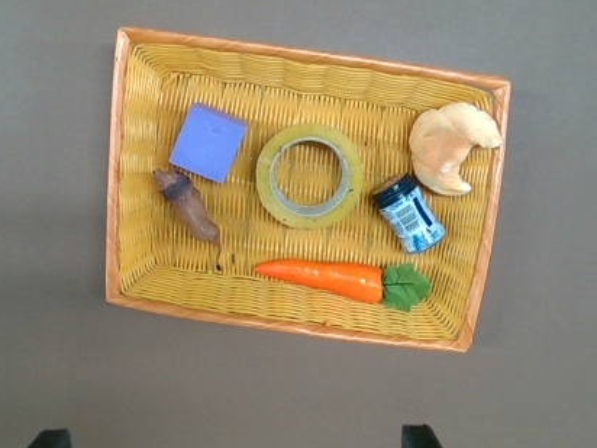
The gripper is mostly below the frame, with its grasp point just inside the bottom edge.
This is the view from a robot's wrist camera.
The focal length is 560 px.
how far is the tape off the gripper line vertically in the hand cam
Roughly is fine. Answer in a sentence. The gripper's vertical error to the tape, expressed in its own frame, is 4 cm up.
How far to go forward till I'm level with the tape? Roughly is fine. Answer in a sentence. The gripper's remaining advance to be level with the tape is 43 cm.
